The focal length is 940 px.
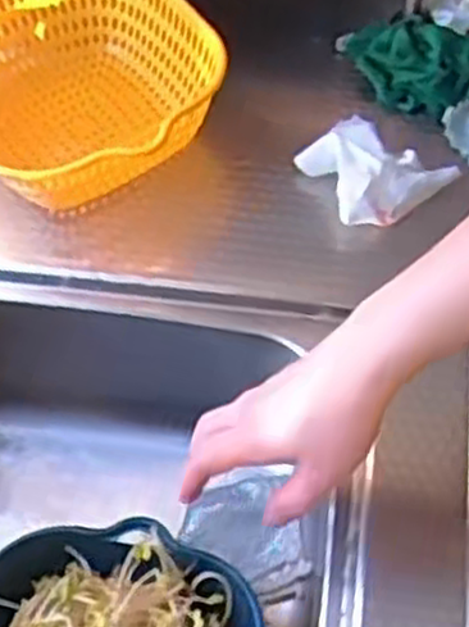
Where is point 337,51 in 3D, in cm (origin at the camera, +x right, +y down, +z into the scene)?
(9.1, -22.9, 81.7)

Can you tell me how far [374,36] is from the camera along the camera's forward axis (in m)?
0.790

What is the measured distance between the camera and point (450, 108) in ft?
2.464

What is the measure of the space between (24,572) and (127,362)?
0.169 metres

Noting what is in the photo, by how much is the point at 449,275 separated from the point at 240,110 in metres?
0.434

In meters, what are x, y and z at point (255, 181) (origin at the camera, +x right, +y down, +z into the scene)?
(0.017, -0.104, 0.742)

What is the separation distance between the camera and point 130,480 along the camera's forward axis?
2.687 ft

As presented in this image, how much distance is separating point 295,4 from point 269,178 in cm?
20.6

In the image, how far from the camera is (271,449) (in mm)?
496

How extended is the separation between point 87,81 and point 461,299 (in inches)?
17.99

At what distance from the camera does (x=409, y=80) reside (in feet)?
2.504

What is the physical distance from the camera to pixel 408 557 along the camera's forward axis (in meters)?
0.763

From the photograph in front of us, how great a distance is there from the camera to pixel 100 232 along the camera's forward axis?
2.334 feet

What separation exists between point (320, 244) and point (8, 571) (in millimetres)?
332

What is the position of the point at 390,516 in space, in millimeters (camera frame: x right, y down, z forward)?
(126, 163, 755)

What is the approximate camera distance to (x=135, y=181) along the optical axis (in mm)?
730

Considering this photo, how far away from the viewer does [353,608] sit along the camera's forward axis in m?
0.575

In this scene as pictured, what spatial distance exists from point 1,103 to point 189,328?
9.54 inches
